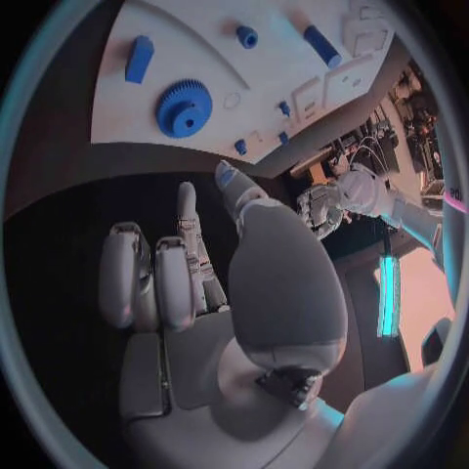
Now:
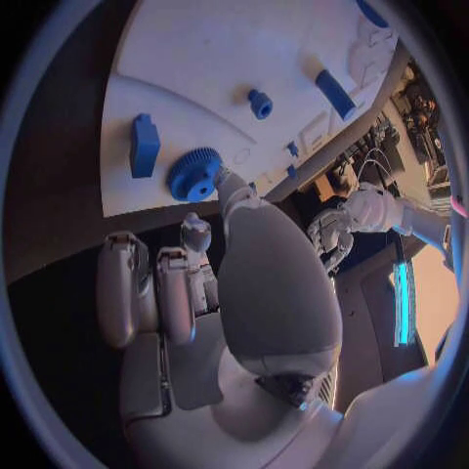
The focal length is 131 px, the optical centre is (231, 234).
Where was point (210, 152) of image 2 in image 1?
[200, 86]
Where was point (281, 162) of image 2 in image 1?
[273, 124]
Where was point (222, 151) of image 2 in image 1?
[212, 90]
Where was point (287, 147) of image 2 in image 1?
[279, 106]
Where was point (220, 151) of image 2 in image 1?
[210, 89]
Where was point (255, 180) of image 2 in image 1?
[246, 138]
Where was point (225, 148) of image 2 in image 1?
[215, 86]
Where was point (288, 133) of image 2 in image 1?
[280, 91]
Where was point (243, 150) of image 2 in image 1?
[233, 95]
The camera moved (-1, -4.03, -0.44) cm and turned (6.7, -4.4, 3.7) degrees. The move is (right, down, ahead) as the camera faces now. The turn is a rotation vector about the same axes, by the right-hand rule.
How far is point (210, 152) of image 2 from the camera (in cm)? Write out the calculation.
Same point in image 1: (200, 86)
Lens distortion: too large to triangulate
Depth ≈ 11.2 cm
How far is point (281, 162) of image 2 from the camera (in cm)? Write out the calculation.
Same point in image 1: (273, 124)
Lens distortion: too large to triangulate
Depth ≈ 23.7 cm
